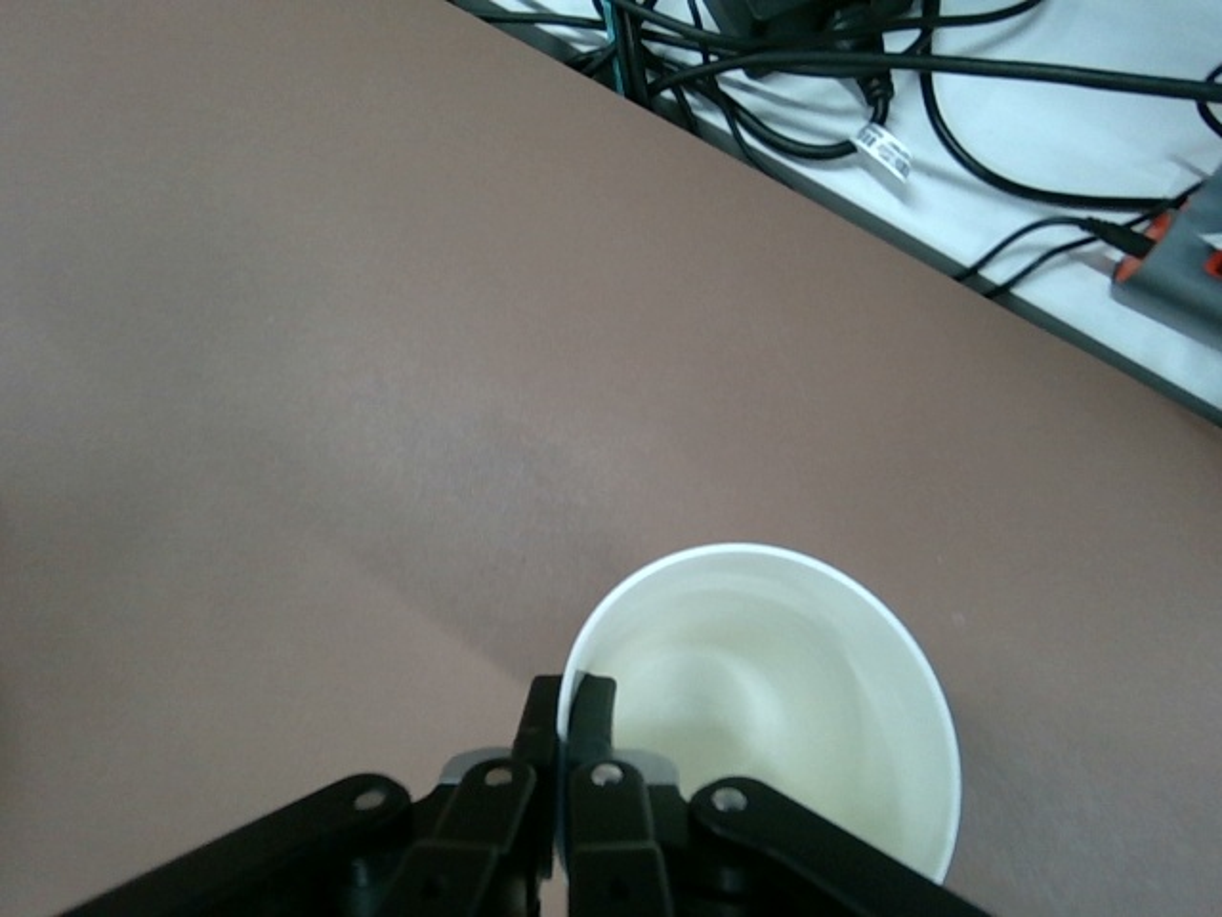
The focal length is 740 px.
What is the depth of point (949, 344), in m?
0.289
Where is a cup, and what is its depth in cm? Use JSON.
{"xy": [757, 663], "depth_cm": 18.9}
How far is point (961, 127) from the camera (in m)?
0.317
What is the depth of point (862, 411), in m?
0.288
